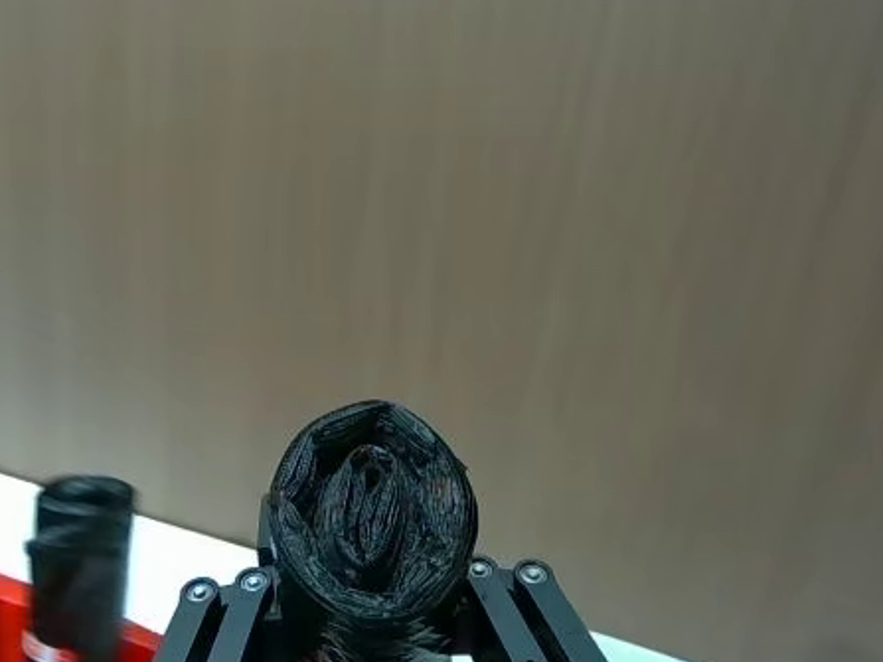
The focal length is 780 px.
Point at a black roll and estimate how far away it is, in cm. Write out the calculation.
Pixel: (80, 546)
Edge pixels: (31, 606), (120, 613)
Apparent size = √((120 - 31)² + (613 - 606)²) = 89 px
Actual size ≈ 4.0 cm
Depth = focal length · actual size / apparent size = 780 · 4.0 / 89 = 35.1 cm
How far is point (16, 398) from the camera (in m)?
0.601
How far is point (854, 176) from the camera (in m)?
0.387
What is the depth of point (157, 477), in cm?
58.6
